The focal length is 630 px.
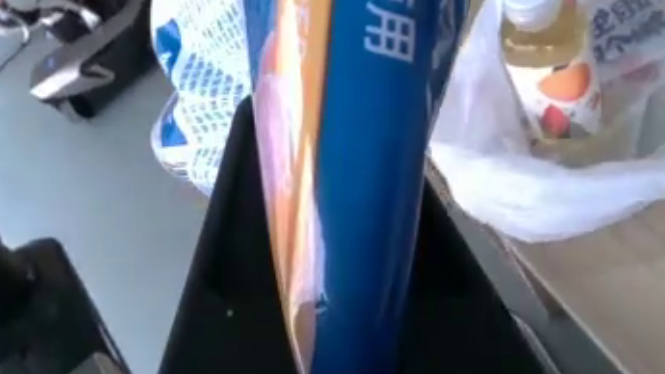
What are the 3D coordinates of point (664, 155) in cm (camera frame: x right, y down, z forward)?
(26.0, -2.7, 53.0)

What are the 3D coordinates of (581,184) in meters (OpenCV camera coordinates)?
(0.182, -0.003, 0.492)

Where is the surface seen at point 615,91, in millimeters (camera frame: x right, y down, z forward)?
(258, -89, 605)

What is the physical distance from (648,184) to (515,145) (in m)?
0.112

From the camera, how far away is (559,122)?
54.4 centimetres

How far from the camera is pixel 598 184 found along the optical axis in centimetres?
48.9

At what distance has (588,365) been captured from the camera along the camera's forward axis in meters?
1.138

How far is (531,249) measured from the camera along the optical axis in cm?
56.2

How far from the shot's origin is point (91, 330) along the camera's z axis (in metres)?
0.597

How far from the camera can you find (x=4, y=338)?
2.008 ft

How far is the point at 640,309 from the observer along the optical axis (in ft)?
1.689

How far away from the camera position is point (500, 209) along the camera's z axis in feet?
1.669

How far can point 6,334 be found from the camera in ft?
2.016
